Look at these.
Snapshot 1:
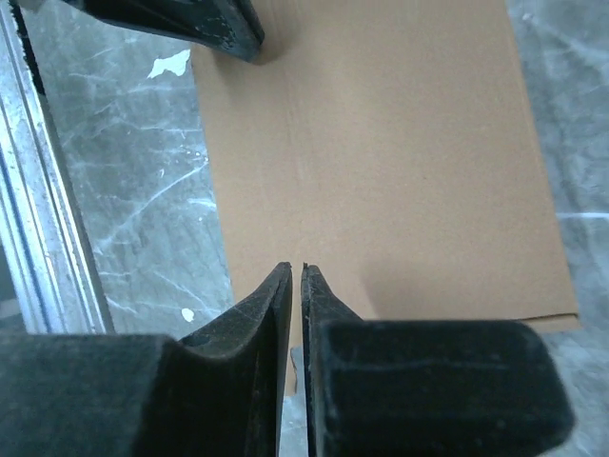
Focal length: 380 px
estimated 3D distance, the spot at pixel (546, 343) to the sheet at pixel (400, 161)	4.7 in
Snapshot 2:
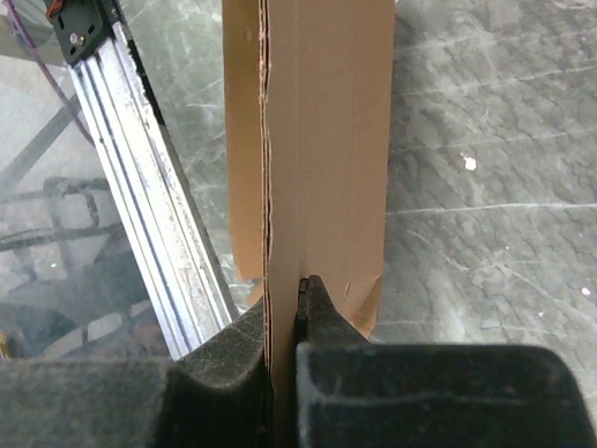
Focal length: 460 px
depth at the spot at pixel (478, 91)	10.6 in
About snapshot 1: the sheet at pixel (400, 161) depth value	7.0 in
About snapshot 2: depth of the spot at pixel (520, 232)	10.4 in
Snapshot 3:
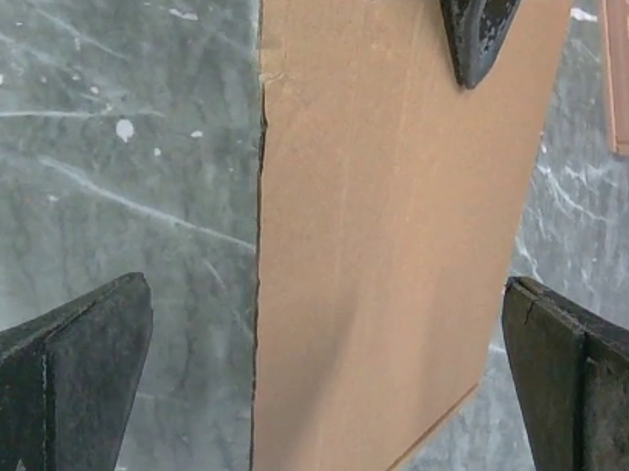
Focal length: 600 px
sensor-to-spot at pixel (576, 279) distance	14.6 in
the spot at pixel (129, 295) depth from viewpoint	5.4 in
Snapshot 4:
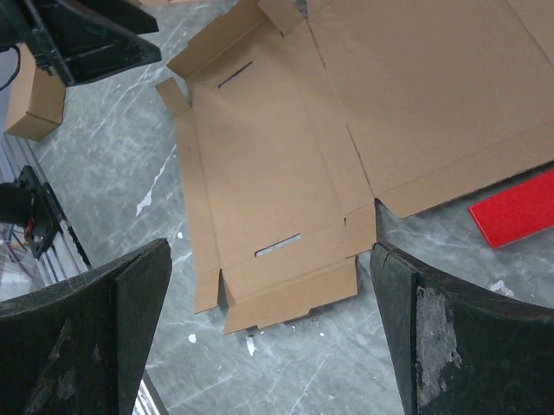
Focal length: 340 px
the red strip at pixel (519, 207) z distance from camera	7.7 in
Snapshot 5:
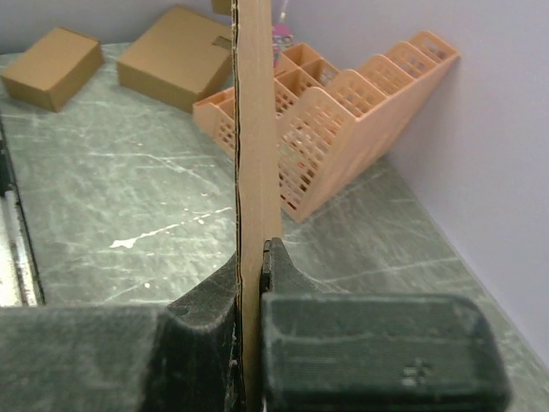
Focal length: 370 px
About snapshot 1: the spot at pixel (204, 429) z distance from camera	1.8 in
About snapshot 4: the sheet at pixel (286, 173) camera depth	12.0 in
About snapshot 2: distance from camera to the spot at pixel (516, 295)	10.5 in
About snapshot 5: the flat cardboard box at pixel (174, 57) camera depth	30.6 in
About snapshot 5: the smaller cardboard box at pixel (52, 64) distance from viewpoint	27.7 in
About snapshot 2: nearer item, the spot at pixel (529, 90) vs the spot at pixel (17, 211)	the spot at pixel (529, 90)
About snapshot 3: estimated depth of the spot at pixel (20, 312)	9.4 in
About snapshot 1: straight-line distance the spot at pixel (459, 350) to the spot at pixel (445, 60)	6.6 in
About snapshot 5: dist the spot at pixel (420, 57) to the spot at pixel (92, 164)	24.0 in
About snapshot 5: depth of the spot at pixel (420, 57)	24.4 in
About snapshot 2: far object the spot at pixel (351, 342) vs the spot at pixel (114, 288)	the spot at pixel (114, 288)
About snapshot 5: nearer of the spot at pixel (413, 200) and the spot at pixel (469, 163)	the spot at pixel (469, 163)
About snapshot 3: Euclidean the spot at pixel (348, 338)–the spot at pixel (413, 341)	2.1 in
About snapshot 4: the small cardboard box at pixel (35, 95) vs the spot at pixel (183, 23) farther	the small cardboard box at pixel (35, 95)
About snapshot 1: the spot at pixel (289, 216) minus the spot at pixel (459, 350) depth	6.6 in
